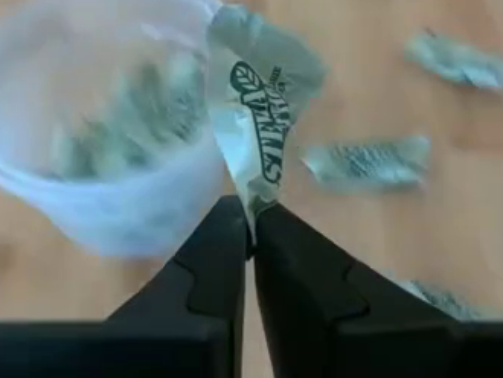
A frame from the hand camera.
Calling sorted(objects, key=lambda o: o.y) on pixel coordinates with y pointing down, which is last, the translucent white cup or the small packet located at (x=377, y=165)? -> the small packet
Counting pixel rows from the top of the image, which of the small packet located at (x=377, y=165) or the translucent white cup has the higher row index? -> the small packet
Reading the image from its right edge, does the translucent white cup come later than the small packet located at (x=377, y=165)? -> yes
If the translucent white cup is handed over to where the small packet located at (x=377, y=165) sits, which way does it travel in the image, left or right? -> right
